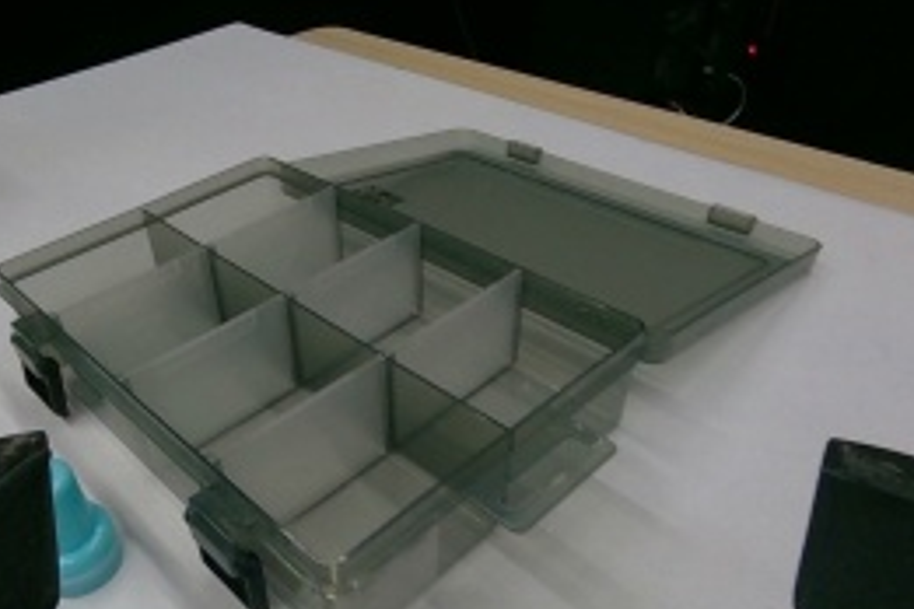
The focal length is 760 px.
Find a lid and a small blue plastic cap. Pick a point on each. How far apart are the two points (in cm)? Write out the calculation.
Lid: at (674, 257), depth: about 32.6 cm
Small blue plastic cap: at (89, 547), depth: about 21.5 cm
Difference across the image: about 23.7 cm
Depth difference = 32.6 - 21.5 = 11.1 cm
Straight-line distance = sqrt(difference across the image^2 + depth difference^2) = sqrt(23.7^2 + 11.1^2) = 26.2 cm
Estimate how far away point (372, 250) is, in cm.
27.7
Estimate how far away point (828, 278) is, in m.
0.31
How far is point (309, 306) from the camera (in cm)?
26.8
